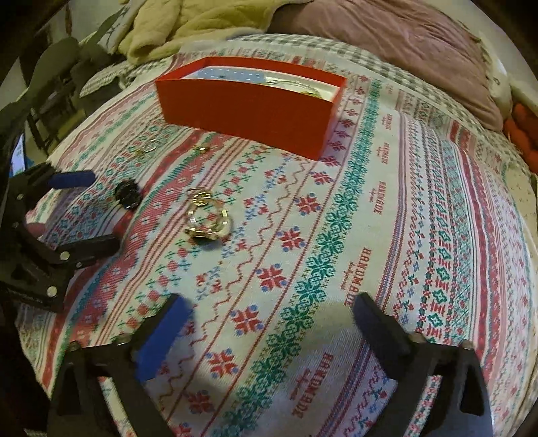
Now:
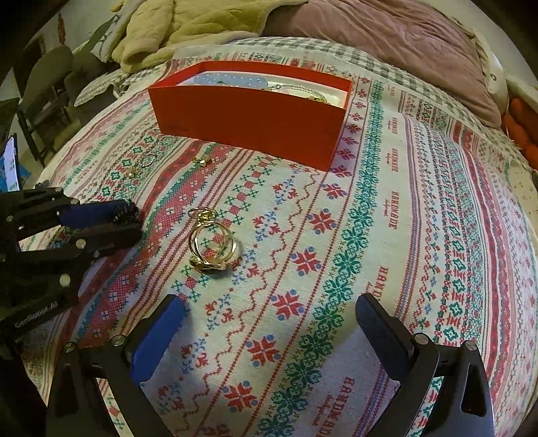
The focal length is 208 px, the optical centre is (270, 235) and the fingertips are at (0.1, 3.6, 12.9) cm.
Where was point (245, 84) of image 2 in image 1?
[245, 79]
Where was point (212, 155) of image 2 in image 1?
[211, 143]
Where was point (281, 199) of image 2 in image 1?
[272, 184]
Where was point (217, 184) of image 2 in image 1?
[214, 168]
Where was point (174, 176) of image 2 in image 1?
[175, 161]
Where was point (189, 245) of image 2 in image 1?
[185, 222]
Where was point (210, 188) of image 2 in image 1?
[207, 172]
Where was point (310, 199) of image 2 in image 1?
[298, 184]
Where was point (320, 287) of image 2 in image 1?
[303, 262]
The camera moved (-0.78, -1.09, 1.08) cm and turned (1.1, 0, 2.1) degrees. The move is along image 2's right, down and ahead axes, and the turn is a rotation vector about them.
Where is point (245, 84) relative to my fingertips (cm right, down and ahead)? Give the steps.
In image 1: (245, 79)
Lens distortion: too large to triangulate
Estimated depth ≈ 16.5 cm
Right of the camera ≈ -2.4 cm
Down from the camera ≈ -14.9 cm
Offset = (right, down, depth) − fingertips = (-2.4, -14.9, 16.5) − (0.1, 3.6, 12.9) = (-2.5, -18.5, 3.6) cm
Between the fingers? no
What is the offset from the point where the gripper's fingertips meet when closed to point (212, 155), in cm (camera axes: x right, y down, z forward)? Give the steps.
In image 1: (211, 143)
Lens distortion: too large to triangulate
Estimated depth ≈ 16.5 cm
Right of the camera ≈ -5.1 cm
Down from the camera ≈ -6.9 cm
Offset = (right, down, depth) − fingertips = (-5.1, -6.9, 16.5) − (0.1, 3.6, 12.9) = (-5.2, -10.5, 3.6) cm
Between the fingers? no
